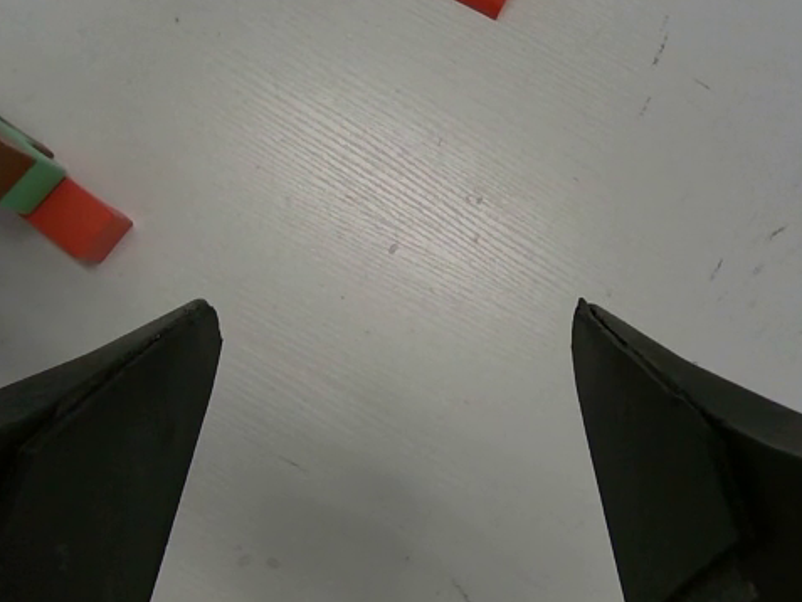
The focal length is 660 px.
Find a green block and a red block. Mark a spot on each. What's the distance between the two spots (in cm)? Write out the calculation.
Green block: at (46, 174), depth ≈ 32.4 cm
Red block: at (73, 217), depth ≈ 33.9 cm
Difference across the image ≈ 2.2 cm
Depth difference = 33.9 - 32.4 = 1.5 cm
Straight-line distance = √(difference across the image² + depth difference²) = √(2.2² + 1.5²) = 2.7 cm
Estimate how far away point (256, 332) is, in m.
0.364
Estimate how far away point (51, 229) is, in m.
0.338
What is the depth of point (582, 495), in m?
0.362
